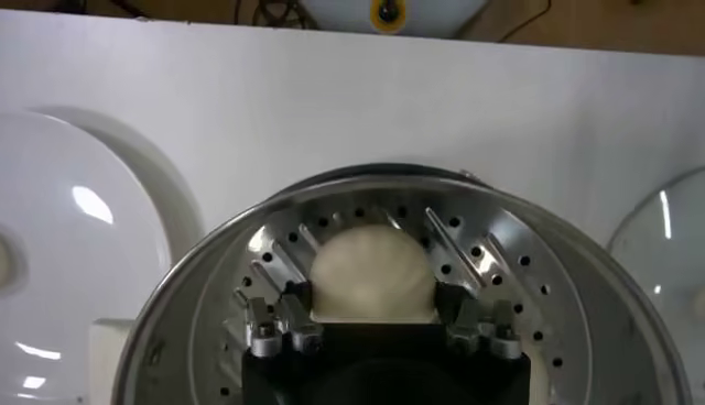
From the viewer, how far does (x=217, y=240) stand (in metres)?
0.18

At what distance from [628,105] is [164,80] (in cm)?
47.6

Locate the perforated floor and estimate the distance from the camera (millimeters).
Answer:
[485,248], 239 millimeters

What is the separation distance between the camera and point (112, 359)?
21.3cm

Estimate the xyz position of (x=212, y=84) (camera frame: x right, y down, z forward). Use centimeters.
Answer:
(-14.9, -12.7, 37.5)

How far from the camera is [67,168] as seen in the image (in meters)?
0.39

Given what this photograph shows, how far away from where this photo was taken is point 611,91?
0.37 metres

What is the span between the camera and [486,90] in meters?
0.37

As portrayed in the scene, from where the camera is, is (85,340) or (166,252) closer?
(166,252)

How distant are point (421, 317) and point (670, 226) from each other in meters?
0.33

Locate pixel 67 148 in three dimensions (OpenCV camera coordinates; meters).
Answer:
(-0.299, -0.061, 0.375)

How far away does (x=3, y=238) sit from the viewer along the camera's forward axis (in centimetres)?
40.5

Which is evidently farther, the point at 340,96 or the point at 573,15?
the point at 573,15

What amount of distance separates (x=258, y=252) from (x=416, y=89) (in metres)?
0.23

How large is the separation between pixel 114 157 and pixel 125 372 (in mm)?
254

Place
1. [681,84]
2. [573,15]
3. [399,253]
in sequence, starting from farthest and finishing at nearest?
[573,15] > [681,84] > [399,253]

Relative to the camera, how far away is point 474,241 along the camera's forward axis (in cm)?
23.8

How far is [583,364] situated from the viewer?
243 millimetres
